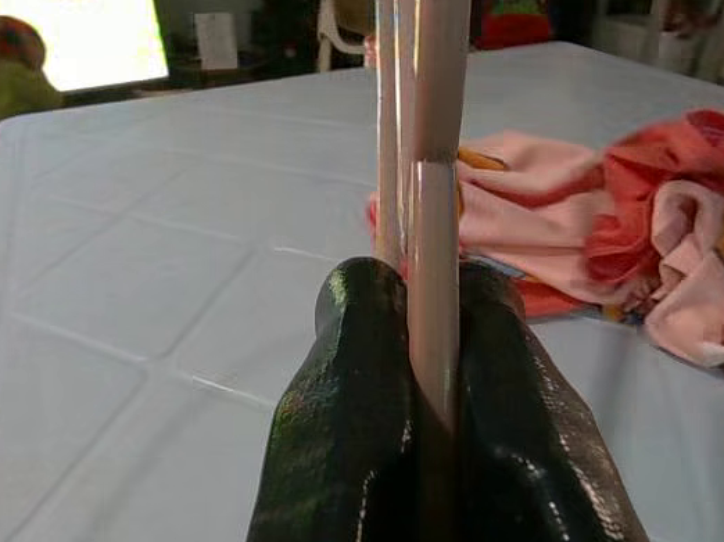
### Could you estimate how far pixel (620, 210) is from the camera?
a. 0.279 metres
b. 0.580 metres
a

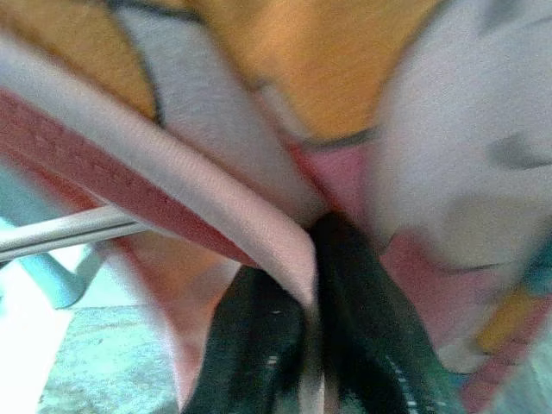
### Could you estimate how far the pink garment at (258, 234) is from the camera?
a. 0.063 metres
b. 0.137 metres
a

